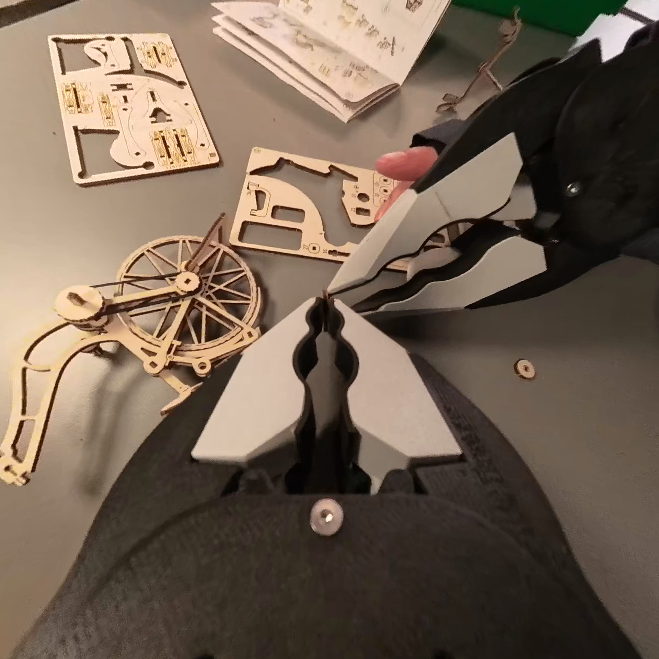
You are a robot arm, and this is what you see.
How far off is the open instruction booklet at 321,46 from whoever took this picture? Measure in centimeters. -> 25.9 cm.
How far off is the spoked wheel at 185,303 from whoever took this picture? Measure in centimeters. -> 13.7 cm.
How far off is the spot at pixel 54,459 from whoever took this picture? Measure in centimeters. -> 12.2 cm.
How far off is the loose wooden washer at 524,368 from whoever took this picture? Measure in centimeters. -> 17.5 cm.
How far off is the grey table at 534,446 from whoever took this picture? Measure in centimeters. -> 15.7 cm.
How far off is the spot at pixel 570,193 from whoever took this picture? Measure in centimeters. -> 11.6 cm.
